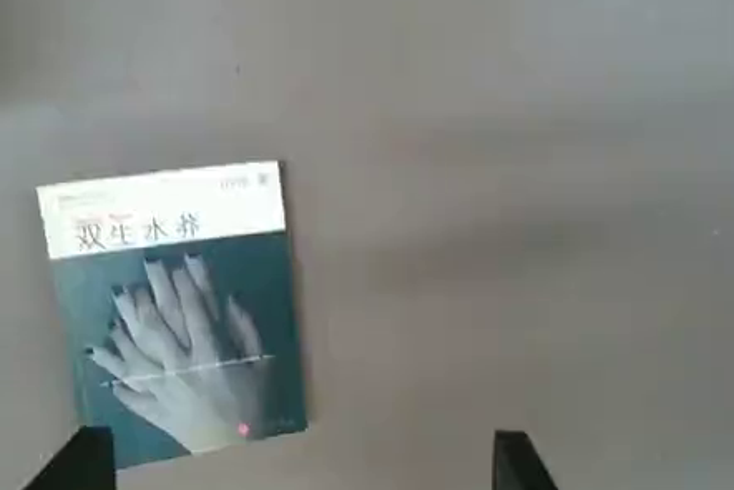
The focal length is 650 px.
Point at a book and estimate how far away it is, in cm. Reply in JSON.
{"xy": [170, 261], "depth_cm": 45.9}
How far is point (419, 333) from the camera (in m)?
0.50
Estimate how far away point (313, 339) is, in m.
0.50
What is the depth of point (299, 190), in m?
0.48
